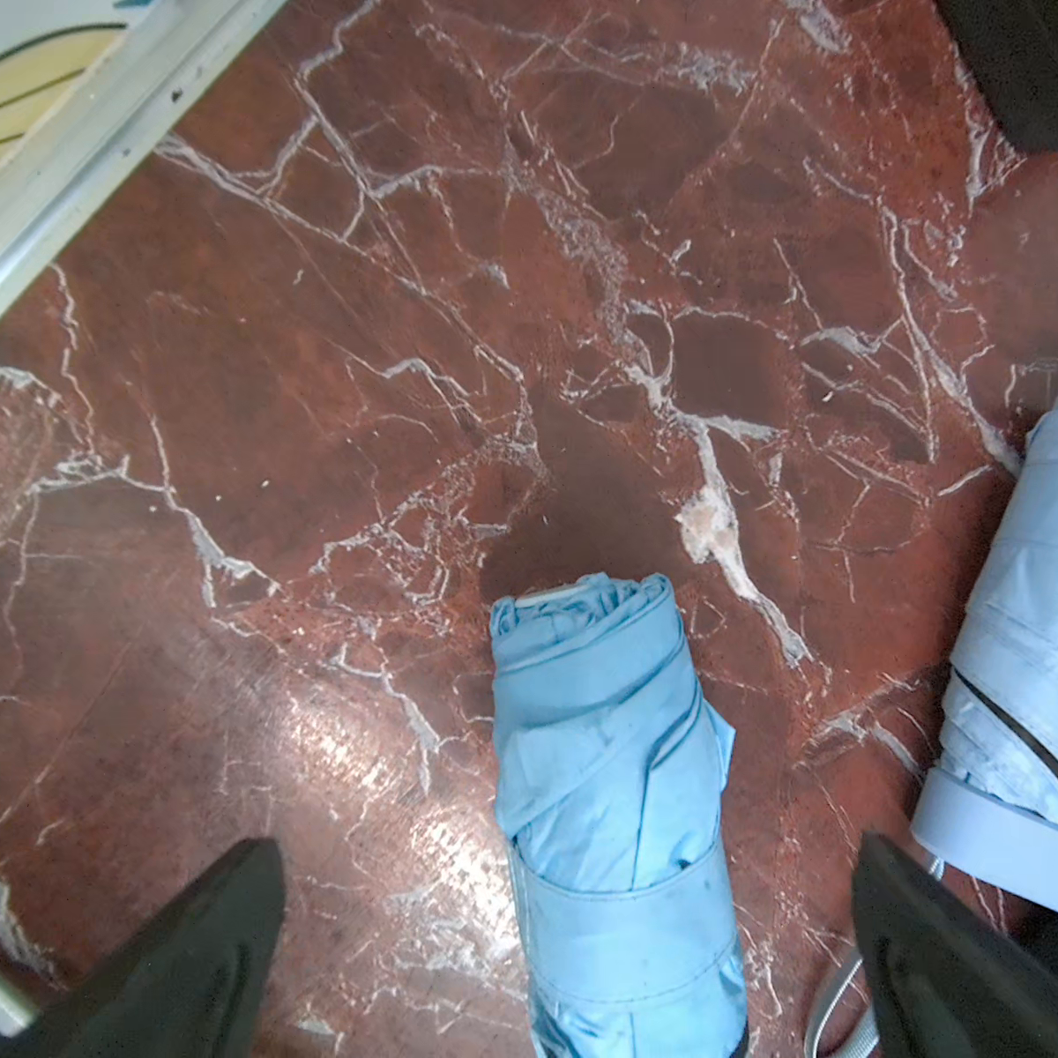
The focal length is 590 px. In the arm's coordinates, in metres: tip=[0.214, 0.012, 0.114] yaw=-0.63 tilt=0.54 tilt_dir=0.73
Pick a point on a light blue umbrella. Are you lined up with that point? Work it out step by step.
Light blue umbrella: at (611, 740)
Where the gripper would land: (533, 748)
Error right in the picture ~ 0.019 m
Error up in the picture ~ 0.003 m
Picture right, in the arm's axes = (cos(yaw), sin(yaw)) = (cos(-0.63), sin(-0.63)) = (0.808, -0.589)
Picture up, in the arm's axes = (-sin(yaw), cos(yaw)) = (0.589, 0.808)
Move = error right * picture right + error up * picture up = 0.019 * (0.808, -0.589) + 0.003 * (0.589, 0.808) = (0.017, -0.009) m
Target = tip + move = (0.214, 0.012) + (0.017, -0.009) = (0.231, 0.003) m
Length of the move = sqrt(0.017**2 + (-0.009)**2) = 0.019 m
Lined up (within 0.02 m)? 0.019 < 0.02, so yes
